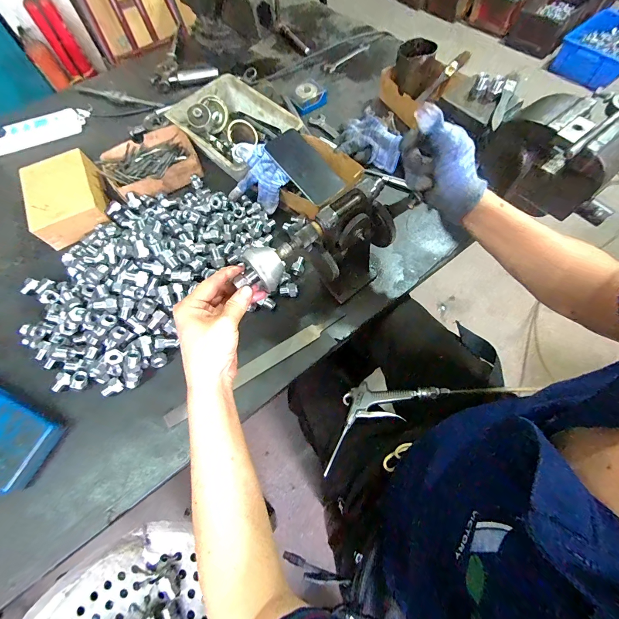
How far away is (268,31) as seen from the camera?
2.484ft

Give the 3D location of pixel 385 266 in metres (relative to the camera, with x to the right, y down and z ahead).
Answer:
(0.130, -0.074, 0.520)

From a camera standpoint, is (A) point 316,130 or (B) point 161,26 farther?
(B) point 161,26

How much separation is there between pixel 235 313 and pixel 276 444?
74.6cm

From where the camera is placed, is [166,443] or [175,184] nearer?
[166,443]

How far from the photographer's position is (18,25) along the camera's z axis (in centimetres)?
148.4

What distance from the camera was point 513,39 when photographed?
1874mm

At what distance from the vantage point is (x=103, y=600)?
398 millimetres

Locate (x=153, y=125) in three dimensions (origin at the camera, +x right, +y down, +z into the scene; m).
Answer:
(-0.353, -0.417, 0.676)

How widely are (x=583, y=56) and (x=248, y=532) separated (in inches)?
100.45

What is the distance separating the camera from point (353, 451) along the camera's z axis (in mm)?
518

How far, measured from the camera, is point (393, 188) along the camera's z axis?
59.8 cm

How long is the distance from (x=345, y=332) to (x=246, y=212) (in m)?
0.294

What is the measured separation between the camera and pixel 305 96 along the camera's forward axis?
2.240 feet

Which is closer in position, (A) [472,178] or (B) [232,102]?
(A) [472,178]

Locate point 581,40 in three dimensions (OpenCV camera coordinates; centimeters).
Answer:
(147.1, -145.6, 162.7)

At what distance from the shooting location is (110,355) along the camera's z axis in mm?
434

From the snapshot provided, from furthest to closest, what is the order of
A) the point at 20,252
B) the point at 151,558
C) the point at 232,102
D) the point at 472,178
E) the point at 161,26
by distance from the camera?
1. the point at 161,26
2. the point at 232,102
3. the point at 20,252
4. the point at 151,558
5. the point at 472,178

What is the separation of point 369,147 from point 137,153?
1.558ft

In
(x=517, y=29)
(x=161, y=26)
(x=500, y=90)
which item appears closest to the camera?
(x=500, y=90)

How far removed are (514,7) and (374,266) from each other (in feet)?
8.261

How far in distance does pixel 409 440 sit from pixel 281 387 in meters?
0.230

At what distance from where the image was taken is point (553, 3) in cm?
178.6
